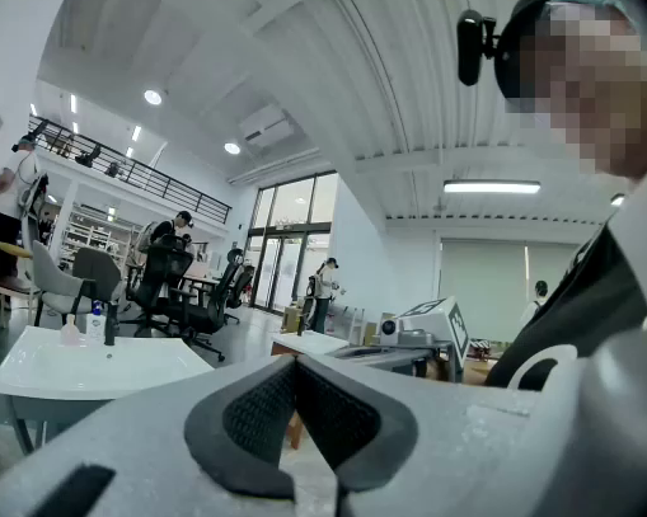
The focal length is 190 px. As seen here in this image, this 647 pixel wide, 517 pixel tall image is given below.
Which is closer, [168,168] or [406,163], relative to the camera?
[406,163]

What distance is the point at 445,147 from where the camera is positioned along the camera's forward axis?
6.299 ft

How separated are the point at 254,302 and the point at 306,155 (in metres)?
4.825

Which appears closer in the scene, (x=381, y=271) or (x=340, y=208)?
(x=381, y=271)

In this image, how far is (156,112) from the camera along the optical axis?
12.114 feet

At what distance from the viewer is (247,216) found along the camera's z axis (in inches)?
265.62

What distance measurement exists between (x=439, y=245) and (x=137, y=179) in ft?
26.266

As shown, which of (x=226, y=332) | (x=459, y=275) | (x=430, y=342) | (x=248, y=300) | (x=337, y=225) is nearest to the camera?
(x=430, y=342)

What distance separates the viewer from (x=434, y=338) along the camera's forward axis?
18.2cm

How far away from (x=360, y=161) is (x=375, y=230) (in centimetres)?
204.9

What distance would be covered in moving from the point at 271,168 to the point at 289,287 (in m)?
3.992

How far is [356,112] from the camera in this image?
1662 mm

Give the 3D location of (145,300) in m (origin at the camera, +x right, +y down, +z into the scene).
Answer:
(-1.708, 0.412, 1.364)

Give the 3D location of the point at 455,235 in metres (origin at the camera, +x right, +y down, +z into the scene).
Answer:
(2.611, -0.449, 3.485)

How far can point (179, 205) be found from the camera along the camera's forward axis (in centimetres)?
513.8

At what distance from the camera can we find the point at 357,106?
1.584m

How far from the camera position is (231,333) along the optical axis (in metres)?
2.820
